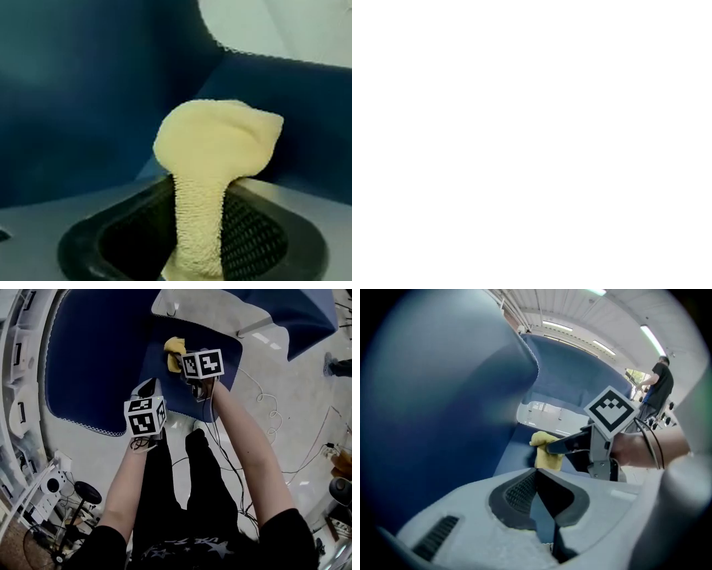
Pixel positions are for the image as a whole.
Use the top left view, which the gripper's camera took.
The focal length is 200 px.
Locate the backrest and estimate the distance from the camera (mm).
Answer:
(34, 27), 140 mm

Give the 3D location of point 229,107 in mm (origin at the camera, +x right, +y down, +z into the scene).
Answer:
(32, -18, 116)

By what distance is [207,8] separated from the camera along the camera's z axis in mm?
1142

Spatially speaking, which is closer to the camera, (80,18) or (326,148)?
(326,148)

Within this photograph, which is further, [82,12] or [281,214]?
[82,12]

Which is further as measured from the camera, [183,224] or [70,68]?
[70,68]

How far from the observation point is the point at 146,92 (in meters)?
0.211

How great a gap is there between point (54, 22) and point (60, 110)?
3.22 inches

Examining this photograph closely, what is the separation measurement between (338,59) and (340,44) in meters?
0.070

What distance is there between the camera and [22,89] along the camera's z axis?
0.519ft

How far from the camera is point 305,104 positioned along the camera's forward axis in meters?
0.150

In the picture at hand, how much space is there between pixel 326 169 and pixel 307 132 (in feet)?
0.109

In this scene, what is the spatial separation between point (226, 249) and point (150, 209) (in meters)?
0.051

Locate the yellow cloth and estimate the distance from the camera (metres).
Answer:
(218, 139), 0.111 metres

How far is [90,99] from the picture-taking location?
0.620ft

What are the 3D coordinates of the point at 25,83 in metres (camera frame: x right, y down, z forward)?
(-0.136, -0.042, 0.158)

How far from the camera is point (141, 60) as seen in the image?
192mm

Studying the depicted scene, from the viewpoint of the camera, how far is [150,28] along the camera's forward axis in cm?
17.9

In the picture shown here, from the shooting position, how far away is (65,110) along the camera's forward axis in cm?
18.3
